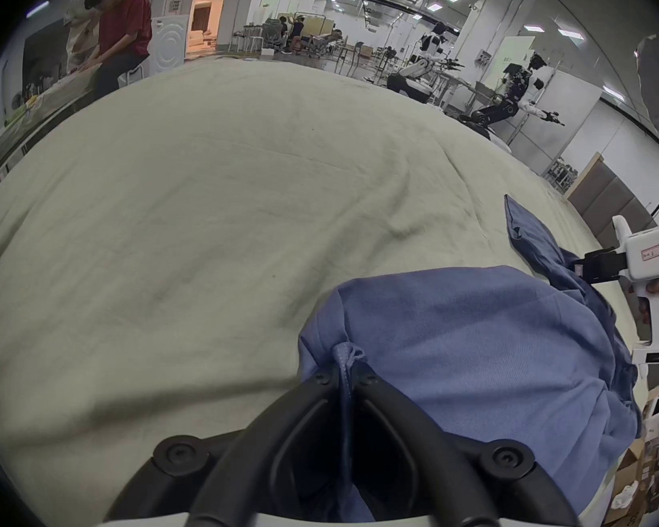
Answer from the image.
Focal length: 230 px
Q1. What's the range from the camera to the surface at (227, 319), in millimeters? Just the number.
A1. 96

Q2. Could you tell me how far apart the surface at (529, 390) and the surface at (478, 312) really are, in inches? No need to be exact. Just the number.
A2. 3

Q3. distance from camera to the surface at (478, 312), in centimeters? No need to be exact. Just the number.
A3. 15

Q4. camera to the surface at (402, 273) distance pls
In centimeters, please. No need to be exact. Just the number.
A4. 14

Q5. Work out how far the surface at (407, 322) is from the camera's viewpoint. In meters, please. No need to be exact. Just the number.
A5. 0.13

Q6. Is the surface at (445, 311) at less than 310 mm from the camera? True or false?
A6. True

